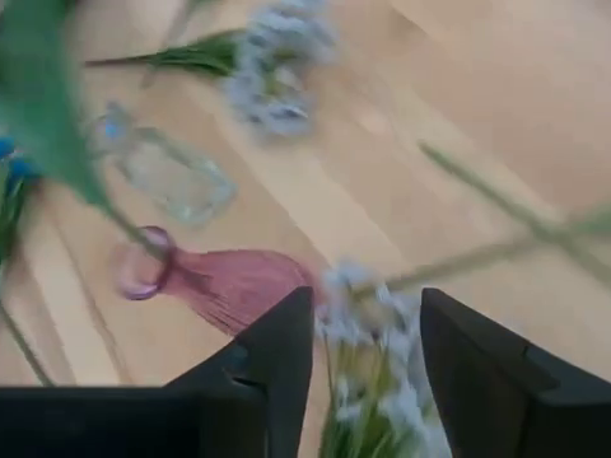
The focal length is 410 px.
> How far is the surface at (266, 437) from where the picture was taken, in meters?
0.057 meters.
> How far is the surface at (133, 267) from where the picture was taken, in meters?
0.376 meters.
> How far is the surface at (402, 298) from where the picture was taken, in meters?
0.279 meters.
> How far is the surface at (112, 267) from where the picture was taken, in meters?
0.385 meters.
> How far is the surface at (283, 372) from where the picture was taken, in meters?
0.065 meters.
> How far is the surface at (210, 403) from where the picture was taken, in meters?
0.036 meters.
